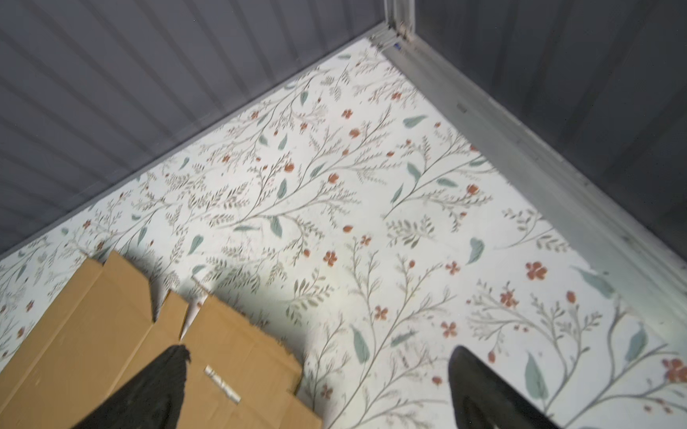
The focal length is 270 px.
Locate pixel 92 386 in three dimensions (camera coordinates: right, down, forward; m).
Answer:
(-0.323, 0.208, 0.313)

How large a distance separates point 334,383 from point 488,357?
0.14 meters

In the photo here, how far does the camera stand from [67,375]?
329 millimetres

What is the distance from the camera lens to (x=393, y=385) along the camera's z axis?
249 mm

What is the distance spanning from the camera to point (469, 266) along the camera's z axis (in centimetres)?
27.7

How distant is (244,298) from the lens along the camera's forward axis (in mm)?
317

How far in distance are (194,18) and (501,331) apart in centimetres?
53.3

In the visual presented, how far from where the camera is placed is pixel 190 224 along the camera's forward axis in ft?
1.27

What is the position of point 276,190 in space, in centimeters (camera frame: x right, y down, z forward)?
(-9.9, -3.2, 37.4)

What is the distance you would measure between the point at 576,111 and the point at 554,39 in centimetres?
7.2

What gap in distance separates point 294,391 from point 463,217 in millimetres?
241

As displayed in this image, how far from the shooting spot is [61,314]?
37.0 centimetres

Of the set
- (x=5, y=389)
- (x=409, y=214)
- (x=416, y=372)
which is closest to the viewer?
(x=416, y=372)

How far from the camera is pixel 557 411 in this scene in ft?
0.72

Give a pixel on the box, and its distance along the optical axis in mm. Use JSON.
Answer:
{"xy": [96, 347], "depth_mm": 336}

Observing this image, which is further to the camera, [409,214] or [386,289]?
[409,214]

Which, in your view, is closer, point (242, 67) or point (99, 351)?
point (99, 351)

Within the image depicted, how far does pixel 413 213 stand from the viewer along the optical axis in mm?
312
